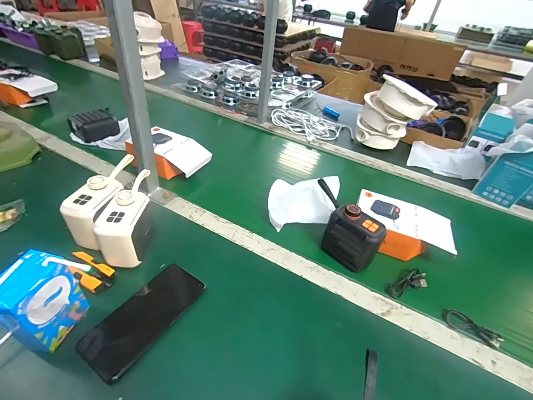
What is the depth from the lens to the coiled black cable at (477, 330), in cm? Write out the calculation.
Edge pixels: (441, 311), (503, 341)
Actual span parallel to the image plane ~ 10.3 cm
Span in pixels = sqrt((503 - 441)**2 + (341 - 311)**2) = 69 px
Focal length ~ 270 px
Depth = focal length * actual span / span in pixels = 270 * 10.3 / 69 = 40.3 cm
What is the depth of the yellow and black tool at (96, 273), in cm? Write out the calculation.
Edge pixels: (70, 253), (114, 279)
Actual span parallel to the image plane ~ 7.4 cm
Span in pixels = sqrt((114 - 70)**2 + (279 - 253)**2) = 51 px
Depth = focal length * actual span / span in pixels = 270 * 7.4 / 51 = 39.2 cm
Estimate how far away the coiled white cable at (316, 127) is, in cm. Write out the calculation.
Edge pixels: (272, 110), (352, 138)
Actual span parallel to the image plane ~ 27.8 cm
Span in pixels = sqrt((352 - 272)**2 + (138 - 110)**2) = 85 px
Depth = focal length * actual span / span in pixels = 270 * 27.8 / 85 = 88.3 cm
